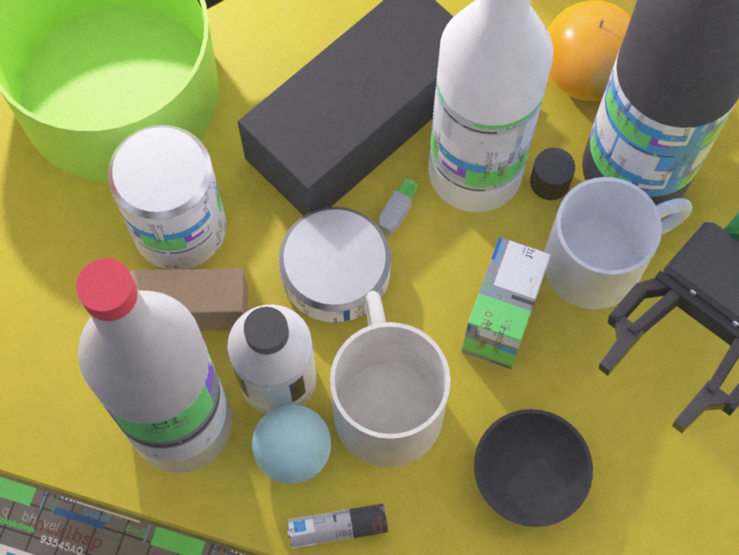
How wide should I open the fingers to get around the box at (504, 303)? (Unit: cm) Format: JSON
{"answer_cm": 3.9}
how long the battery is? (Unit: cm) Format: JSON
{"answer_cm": 7.1}
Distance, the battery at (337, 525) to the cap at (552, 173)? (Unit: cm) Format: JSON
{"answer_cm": 31.7}
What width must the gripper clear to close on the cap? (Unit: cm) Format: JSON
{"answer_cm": 3.1}
